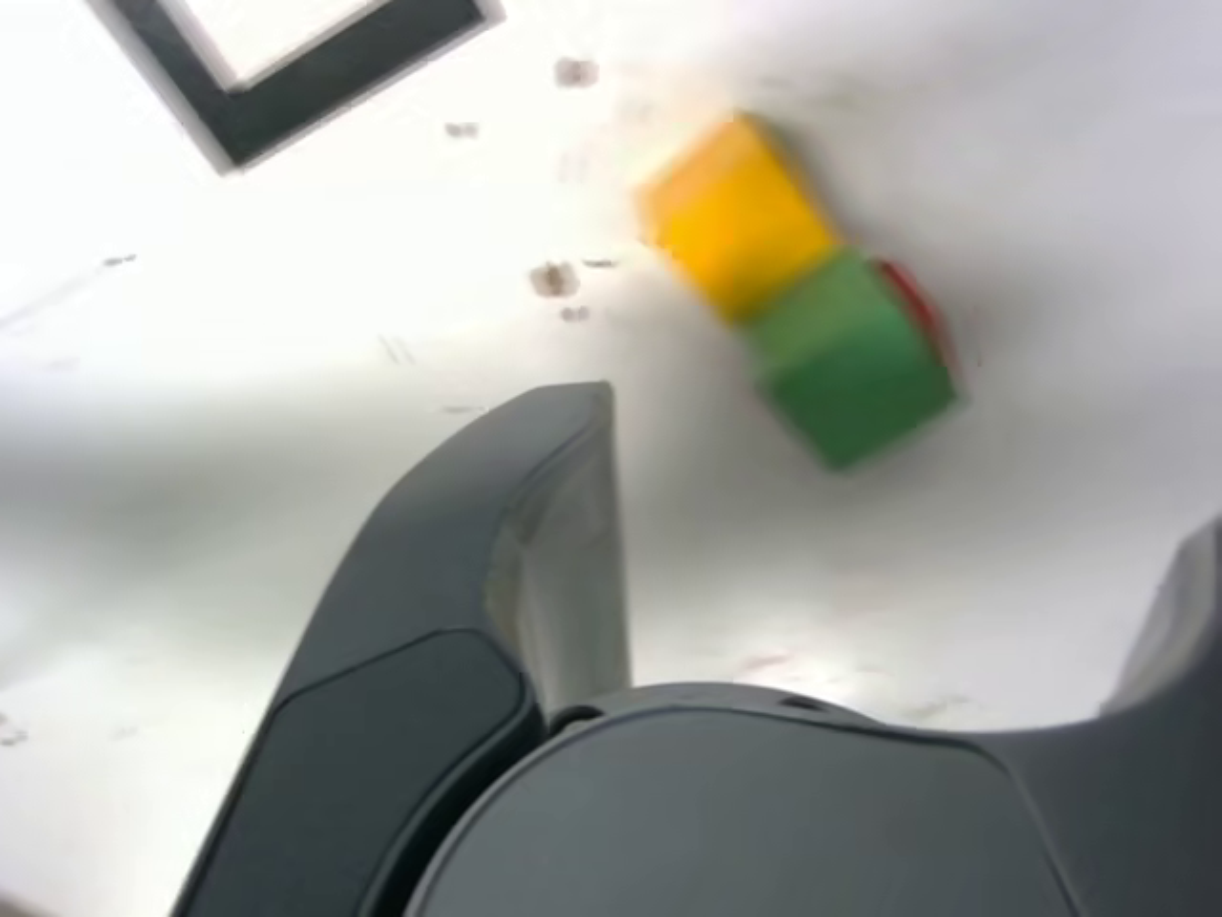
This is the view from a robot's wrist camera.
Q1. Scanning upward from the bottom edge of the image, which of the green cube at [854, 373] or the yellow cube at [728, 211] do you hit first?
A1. the green cube

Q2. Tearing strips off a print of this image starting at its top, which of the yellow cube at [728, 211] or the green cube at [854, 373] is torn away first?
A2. the yellow cube

